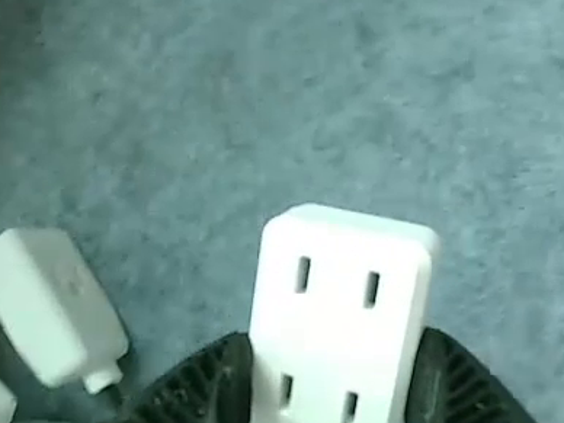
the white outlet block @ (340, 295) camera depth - 5 inches
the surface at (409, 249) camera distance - 4 inches
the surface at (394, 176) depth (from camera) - 8 inches
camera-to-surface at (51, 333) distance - 8 inches
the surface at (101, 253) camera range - 9 inches
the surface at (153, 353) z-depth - 9 inches
